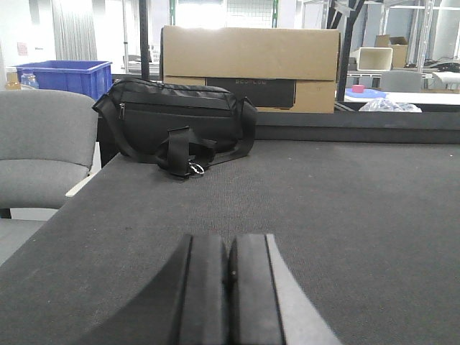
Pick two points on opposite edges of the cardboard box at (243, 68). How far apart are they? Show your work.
Physical size ≈ 45.3 cm
Opposite edges: (161, 67), (337, 71)
Size in the image = √((337 − 161)² + (71 − 67)²) = 176 px
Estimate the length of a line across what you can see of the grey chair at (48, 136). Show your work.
Physical size ≈ 38.5 cm
Opposite edges: (48, 90), (48, 208)
Size in the image = 208 − 90 = 118 px
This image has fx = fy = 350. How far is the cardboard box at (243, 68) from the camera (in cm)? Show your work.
Distance from the camera = focal length × physical size ÷ size in the image = 350 × 45.3 ÷ 176 = 90.1 cm
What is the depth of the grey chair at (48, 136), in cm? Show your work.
Distance from the camera = focal length × physical size ÷ size in the image = 350 × 38.5 ÷ 118 = 114.2 cm
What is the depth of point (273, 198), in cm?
57.6
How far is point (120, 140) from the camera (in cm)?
76.5
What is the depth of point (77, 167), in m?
1.16
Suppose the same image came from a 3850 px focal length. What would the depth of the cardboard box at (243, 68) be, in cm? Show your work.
Distance from the camera = focal length × physical size ÷ size in the image = 3850 × 45.3 ÷ 176 = 990.9 cm
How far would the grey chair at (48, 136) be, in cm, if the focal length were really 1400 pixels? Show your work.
Distance from the camera = focal length × physical size ÷ size in the image = 1400 × 38.5 ÷ 118 = 456.8 cm
